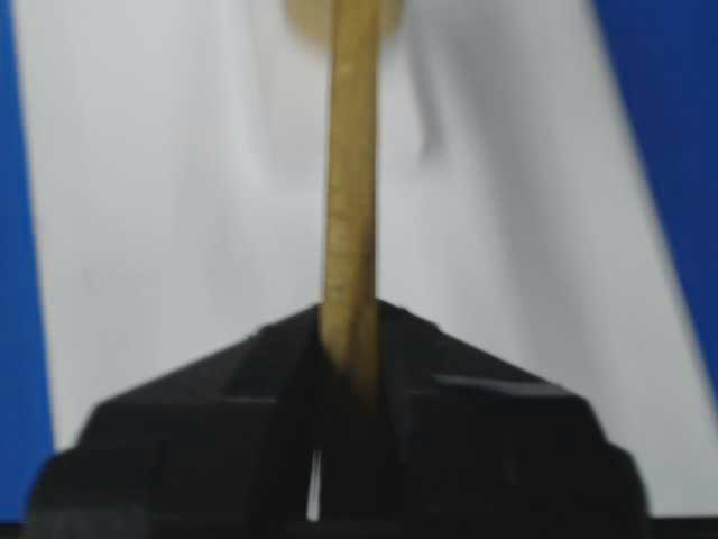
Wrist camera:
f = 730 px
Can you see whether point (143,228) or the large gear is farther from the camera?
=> Not in the image
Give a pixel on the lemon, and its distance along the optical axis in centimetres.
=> Lemon not visible
